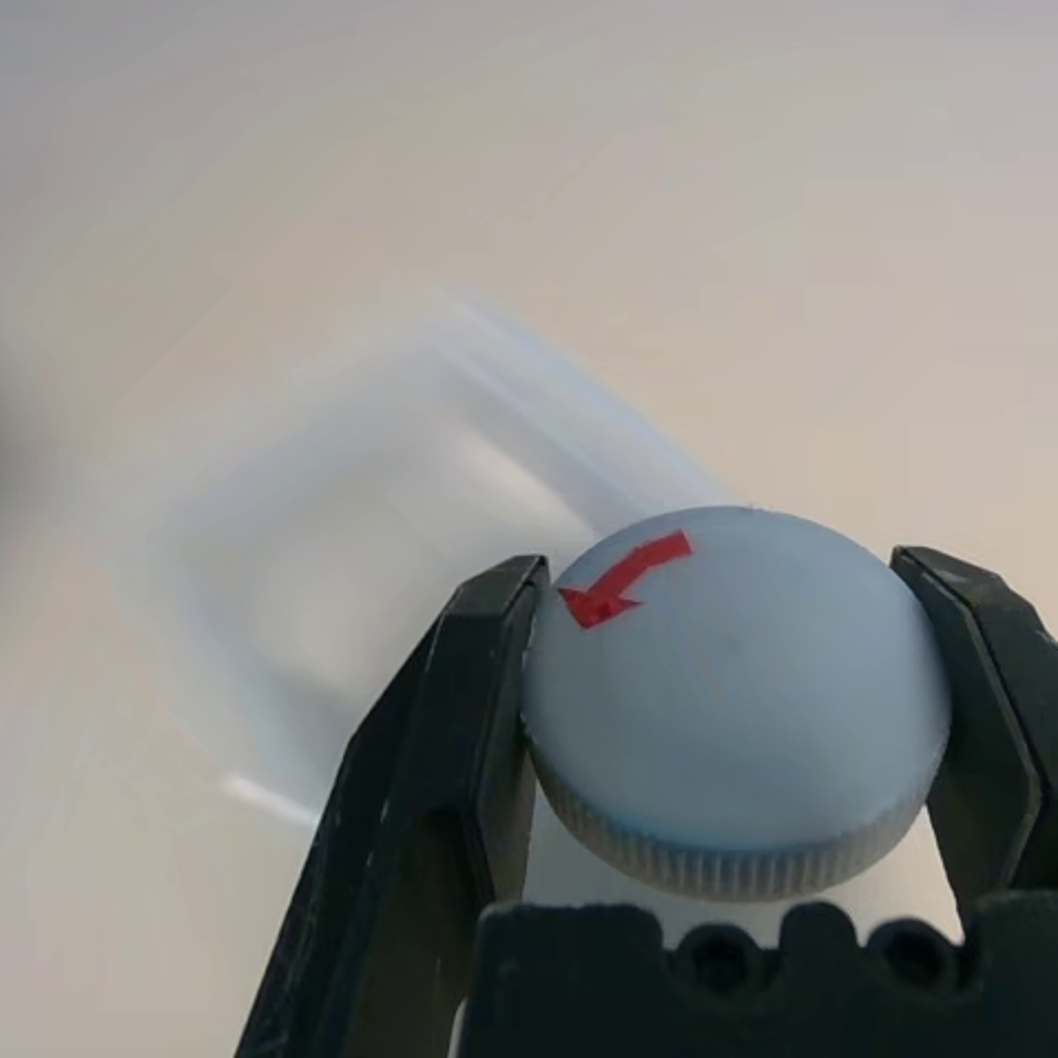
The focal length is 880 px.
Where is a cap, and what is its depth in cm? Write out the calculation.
Pixel: (735, 698)
Edges: (525, 703), (948, 703)
Size in the image = 948 - 525 = 423 px
True size ≈ 4.8 cm
Distance from the camera = focal length · true size / size in the image = 880 · 4.8 / 423 = 10.0 cm
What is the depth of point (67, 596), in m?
0.229
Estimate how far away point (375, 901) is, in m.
0.069
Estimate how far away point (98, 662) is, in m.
0.215
